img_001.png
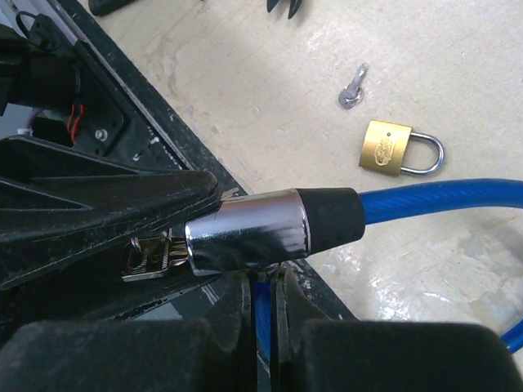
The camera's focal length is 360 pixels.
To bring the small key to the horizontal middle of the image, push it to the left.
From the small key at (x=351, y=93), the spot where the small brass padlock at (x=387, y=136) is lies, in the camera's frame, 23mm to the right, 37mm down and 17mm back.
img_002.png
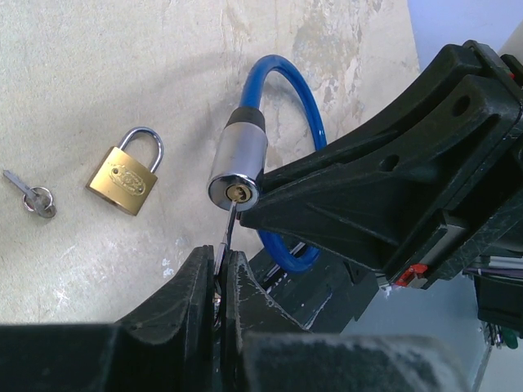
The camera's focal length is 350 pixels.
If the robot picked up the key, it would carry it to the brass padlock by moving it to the right in the frame.
